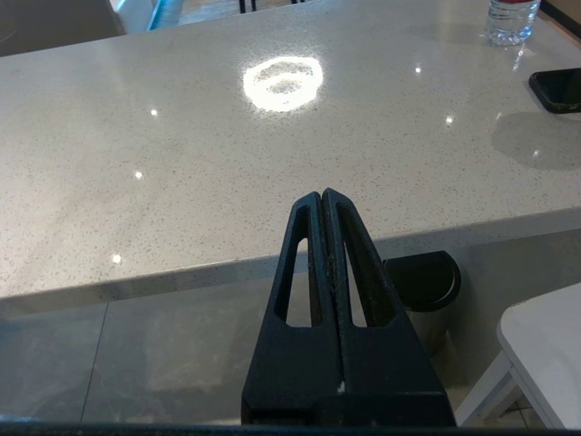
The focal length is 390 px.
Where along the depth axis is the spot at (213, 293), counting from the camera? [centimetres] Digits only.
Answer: 129.7
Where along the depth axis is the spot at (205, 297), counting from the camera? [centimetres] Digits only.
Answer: 129.4
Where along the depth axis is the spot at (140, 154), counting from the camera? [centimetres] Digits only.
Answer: 50.6
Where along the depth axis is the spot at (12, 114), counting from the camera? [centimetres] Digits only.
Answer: 61.5
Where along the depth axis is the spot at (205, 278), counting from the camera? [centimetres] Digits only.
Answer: 39.0
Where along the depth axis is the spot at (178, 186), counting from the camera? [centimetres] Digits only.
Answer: 45.6
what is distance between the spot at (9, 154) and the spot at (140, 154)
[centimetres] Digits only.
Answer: 20.5
